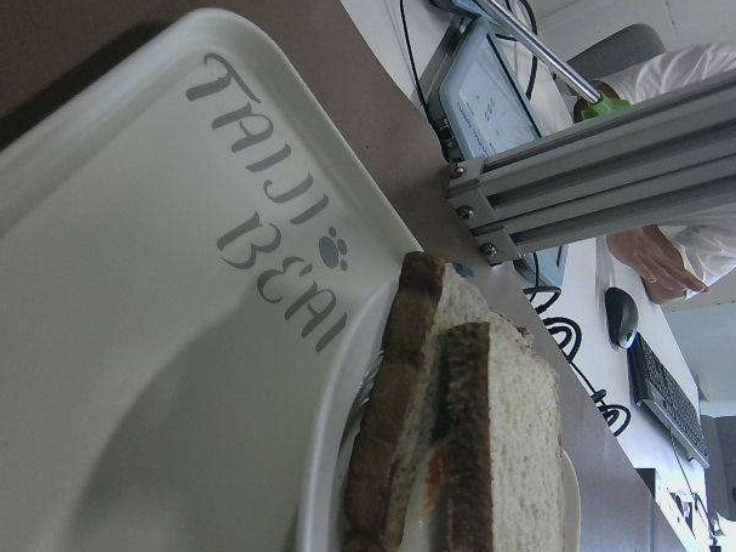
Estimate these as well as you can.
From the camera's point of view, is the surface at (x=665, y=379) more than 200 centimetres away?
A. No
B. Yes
A. No

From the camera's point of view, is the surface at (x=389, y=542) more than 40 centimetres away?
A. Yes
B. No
B. No

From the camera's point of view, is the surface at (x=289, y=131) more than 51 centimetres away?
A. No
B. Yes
A. No

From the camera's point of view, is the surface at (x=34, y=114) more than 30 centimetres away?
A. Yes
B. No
B. No

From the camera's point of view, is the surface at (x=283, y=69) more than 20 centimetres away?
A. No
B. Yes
B. Yes

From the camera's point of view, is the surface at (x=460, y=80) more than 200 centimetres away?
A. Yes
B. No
B. No

